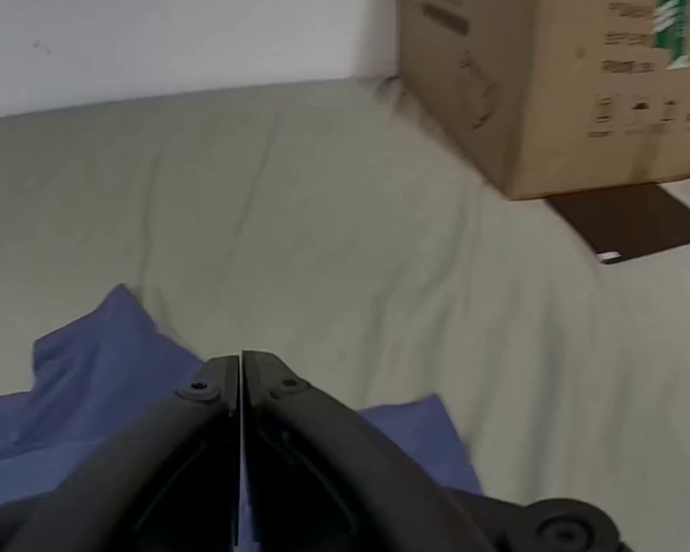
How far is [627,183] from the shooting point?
2.226 feet

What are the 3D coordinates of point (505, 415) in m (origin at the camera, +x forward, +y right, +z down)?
(0.392, 0.148, 0.131)

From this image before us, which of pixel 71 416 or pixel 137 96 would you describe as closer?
pixel 71 416

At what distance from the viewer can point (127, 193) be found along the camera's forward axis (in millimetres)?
629

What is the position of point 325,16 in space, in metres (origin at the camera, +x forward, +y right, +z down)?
(0.943, -0.026, -0.610)

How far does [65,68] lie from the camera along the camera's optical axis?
2.858 feet

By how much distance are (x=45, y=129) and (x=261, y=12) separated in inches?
23.11

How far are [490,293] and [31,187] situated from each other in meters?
0.73

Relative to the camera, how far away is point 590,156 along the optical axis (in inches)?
24.52

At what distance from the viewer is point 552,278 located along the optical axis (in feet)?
1.71

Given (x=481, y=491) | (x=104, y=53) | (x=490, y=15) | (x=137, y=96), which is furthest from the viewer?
(x=137, y=96)

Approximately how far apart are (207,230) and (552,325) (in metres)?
0.44

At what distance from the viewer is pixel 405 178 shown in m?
0.68

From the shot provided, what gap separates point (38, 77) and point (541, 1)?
3.695 ft

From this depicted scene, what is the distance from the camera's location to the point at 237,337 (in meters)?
0.45

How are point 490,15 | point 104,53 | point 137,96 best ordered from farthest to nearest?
point 137,96
point 104,53
point 490,15

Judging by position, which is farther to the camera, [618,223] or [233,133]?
[233,133]

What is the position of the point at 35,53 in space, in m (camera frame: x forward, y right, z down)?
(0.823, -0.763, -0.527)

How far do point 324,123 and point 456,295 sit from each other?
48.4cm

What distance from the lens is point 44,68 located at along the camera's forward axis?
855mm

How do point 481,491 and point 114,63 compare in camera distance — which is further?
point 114,63

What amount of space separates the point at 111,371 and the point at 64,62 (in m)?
0.90

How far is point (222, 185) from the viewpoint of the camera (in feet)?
2.14
